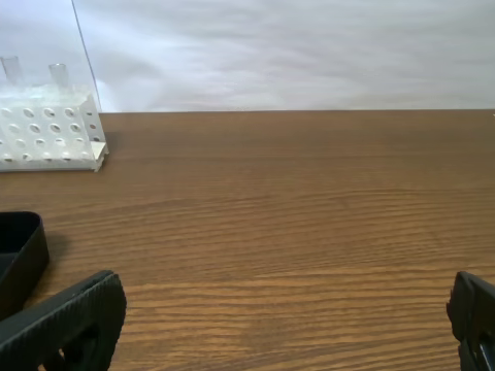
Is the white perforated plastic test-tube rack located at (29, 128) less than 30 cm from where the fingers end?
No.
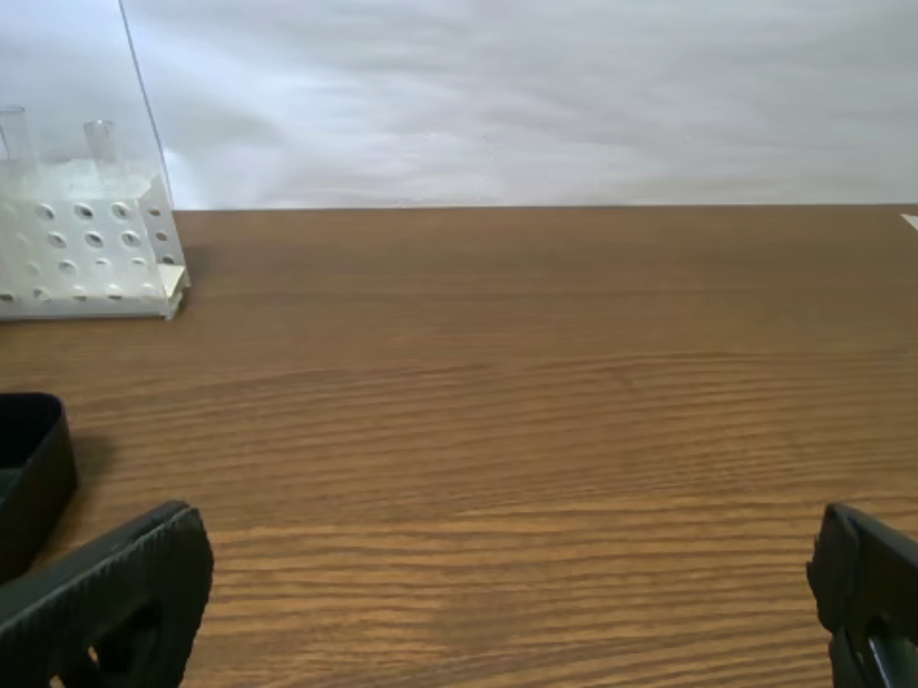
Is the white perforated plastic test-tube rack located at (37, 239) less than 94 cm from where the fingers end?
Yes.
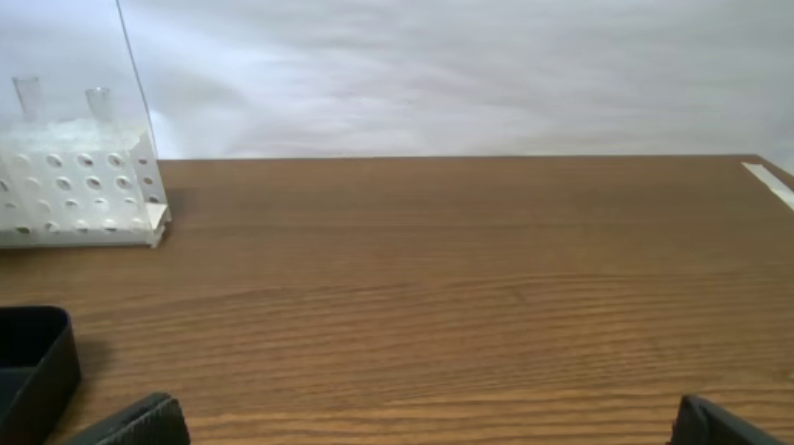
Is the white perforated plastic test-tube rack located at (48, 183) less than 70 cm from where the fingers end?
Yes.
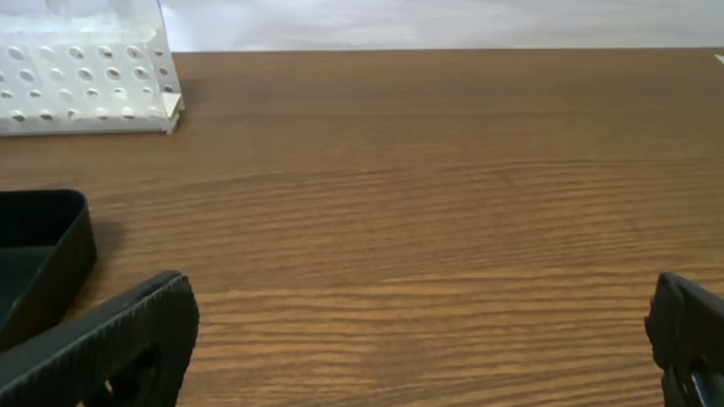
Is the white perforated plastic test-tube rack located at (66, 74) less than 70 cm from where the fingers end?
Yes.
